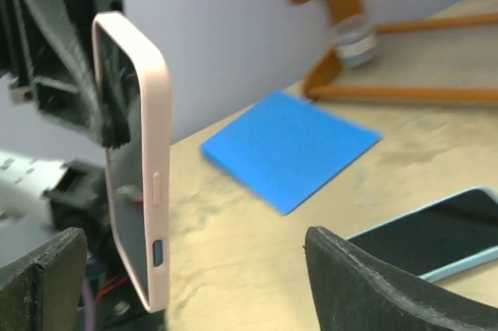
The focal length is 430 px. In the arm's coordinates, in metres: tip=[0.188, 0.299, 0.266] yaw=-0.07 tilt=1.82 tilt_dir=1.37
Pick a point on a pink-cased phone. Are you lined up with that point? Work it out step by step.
Pink-cased phone: at (126, 35)
Going straight down, the gripper lands: below the image
Offset right in the image ≈ -0.002 m
Offset up in the image ≈ 0.061 m
Image right, in the arm's axes = (cos(yaw), sin(yaw)) = (cos(-0.07), sin(-0.07)) = (0.998, -0.070)
Image up, in the arm's axes = (-sin(yaw), cos(yaw)) = (0.070, 0.998)
Move = offset right * image right + offset up * image up = -0.002 * (0.998, -0.070) + 0.061 * (0.070, 0.998) = (0.002, 0.061) m
Target = tip + move = (0.188, 0.299) + (0.002, 0.061) = (0.190, 0.360) m
Distance to move = sqrt(0.002^2 + 0.061^2) = 0.061 m
Lined up (within 0.02 m)? 0.061 >= 0.02, so no
